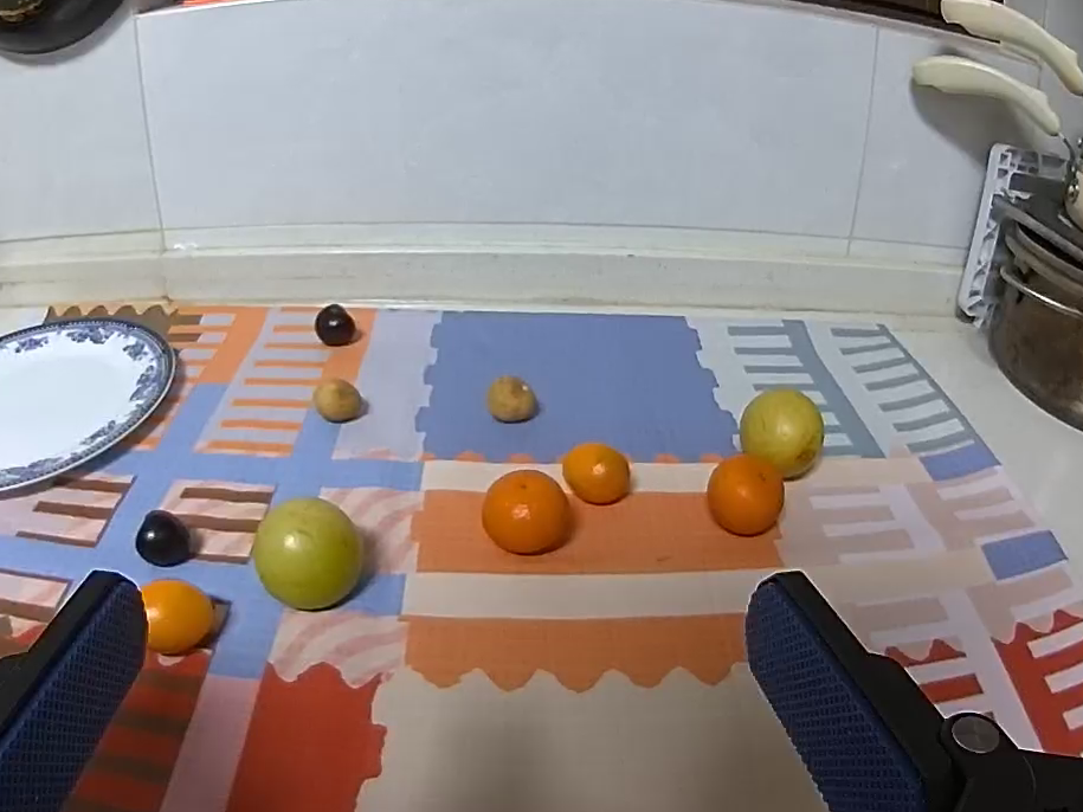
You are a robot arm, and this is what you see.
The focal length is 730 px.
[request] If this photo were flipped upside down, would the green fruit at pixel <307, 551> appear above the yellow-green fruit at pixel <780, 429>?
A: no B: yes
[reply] B: yes
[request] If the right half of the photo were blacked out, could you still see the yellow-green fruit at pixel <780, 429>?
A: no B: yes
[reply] A: no
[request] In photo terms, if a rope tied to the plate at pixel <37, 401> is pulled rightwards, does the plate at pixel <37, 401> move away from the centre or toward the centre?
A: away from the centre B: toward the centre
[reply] B: toward the centre
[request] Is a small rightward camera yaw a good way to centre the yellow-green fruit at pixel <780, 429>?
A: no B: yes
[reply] B: yes
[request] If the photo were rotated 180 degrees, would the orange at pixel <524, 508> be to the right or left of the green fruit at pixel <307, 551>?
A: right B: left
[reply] B: left
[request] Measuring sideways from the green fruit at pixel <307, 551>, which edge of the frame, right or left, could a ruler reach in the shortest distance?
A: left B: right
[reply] A: left
